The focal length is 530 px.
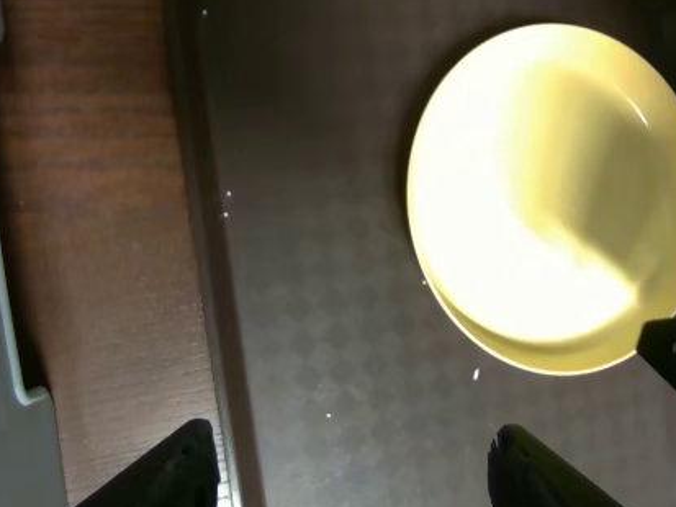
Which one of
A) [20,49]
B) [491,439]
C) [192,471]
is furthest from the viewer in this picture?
[491,439]

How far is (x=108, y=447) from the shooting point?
0.243 meters

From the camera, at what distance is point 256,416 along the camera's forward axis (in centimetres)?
25.7

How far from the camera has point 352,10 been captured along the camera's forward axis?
0.270 m

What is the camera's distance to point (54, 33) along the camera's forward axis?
9.47 inches

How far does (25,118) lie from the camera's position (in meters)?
0.238

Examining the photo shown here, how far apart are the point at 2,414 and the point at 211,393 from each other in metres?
0.085

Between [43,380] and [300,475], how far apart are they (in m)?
0.126

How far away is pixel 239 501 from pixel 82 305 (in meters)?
0.118

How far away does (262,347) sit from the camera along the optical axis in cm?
25.8

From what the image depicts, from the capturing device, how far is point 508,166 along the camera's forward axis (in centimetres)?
28.7

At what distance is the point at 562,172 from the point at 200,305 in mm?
207

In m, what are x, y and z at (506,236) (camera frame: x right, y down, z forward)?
(0.092, -0.009, 0.287)

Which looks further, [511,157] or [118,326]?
[511,157]

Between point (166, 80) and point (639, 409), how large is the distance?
319mm

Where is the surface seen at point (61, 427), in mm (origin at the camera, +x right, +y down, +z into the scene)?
(-124, 78, 239)

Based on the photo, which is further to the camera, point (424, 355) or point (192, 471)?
point (424, 355)

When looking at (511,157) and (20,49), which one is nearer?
(20,49)

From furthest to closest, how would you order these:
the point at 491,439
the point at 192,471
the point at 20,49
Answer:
the point at 491,439, the point at 20,49, the point at 192,471

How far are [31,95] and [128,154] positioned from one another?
47 millimetres

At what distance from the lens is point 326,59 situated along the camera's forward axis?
0.874 feet

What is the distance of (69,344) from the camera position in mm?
240

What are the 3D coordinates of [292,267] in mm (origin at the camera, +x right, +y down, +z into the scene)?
(-22, 7, 262)
